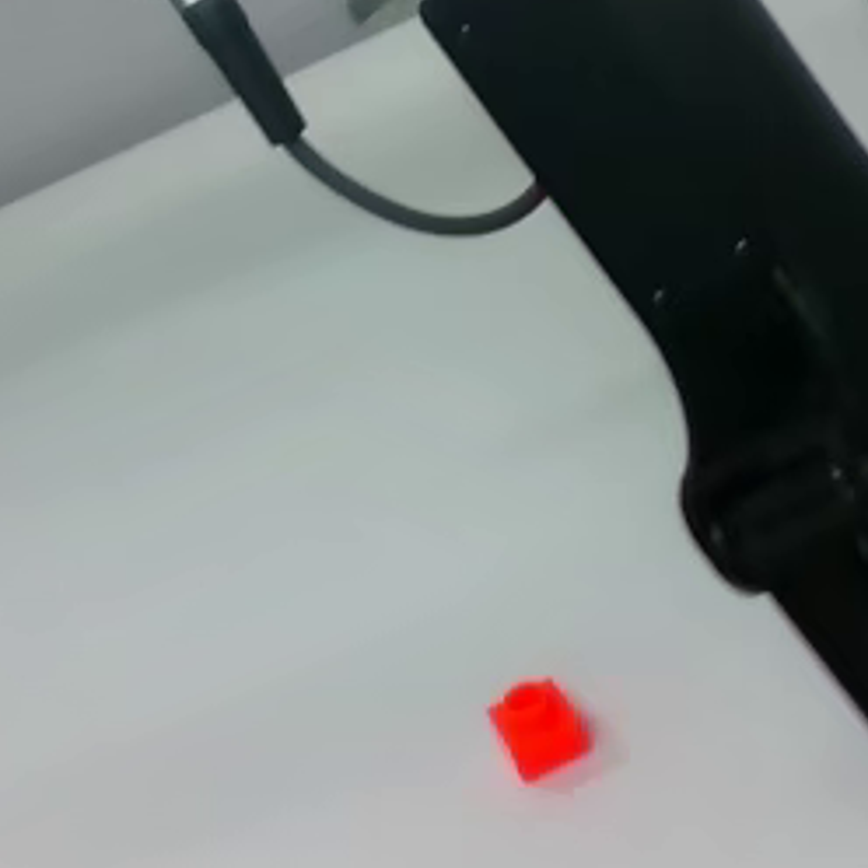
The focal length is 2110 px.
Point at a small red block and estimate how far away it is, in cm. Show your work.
Pixel: (540, 729)
Edge pixels: (522, 688), (559, 763)
Size in pixels = √((559 - 522)² + (763 - 688)²) = 84 px
Real size ≈ 1.7 cm
Depth = focal length · real size / size in pixels = 2110 · 1.7 / 84 = 42.7 cm
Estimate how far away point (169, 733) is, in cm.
50.3
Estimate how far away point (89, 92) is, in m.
0.829
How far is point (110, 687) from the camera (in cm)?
52.7
